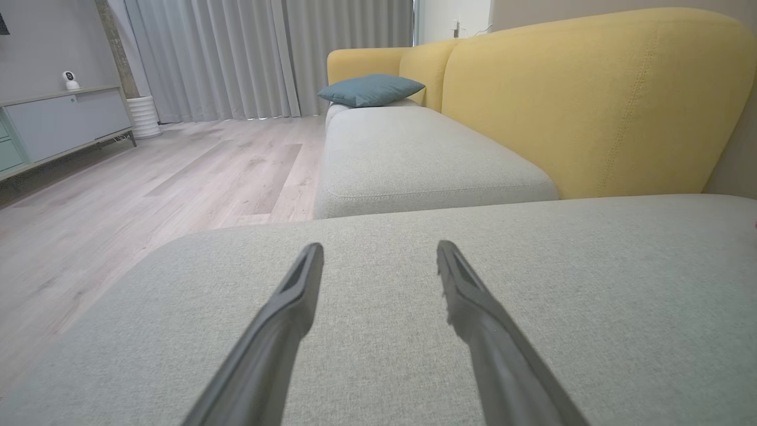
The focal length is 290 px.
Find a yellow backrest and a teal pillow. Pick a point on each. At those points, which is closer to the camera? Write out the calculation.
Yellow backrest: at (608, 93), depth ≈ 55.7 cm
Teal pillow: at (377, 89), depth ≈ 158.9 cm
Compare the depths: 55.7 < 158.9
Answer: yellow backrest
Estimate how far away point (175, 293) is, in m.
0.30
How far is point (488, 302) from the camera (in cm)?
7.6
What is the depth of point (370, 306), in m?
0.27
